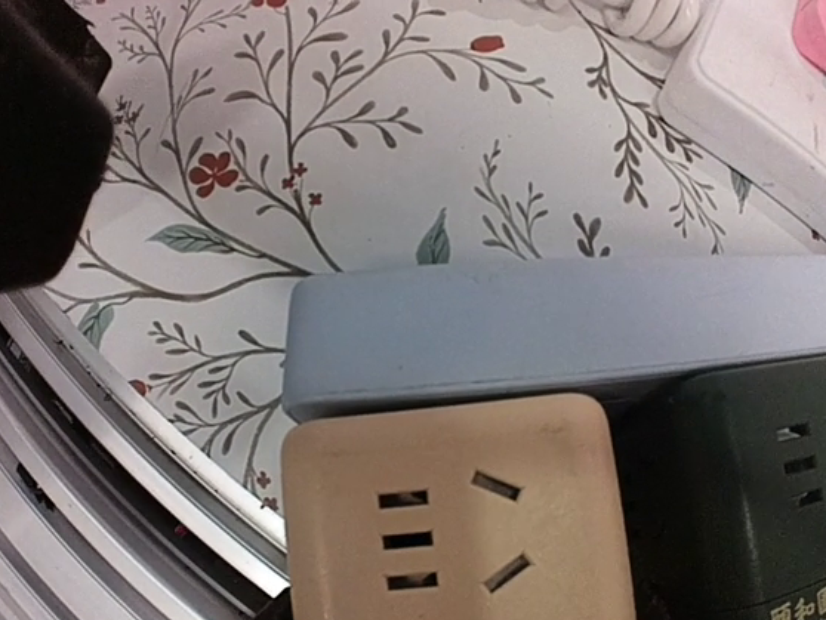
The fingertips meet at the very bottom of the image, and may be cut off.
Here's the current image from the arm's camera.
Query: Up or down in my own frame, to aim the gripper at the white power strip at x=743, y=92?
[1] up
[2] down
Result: 1
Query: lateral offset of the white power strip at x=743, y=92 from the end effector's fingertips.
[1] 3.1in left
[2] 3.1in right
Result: 2
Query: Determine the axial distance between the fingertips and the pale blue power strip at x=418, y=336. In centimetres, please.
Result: 1.8cm
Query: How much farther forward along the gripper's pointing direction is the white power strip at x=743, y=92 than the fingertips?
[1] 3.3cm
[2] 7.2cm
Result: 2
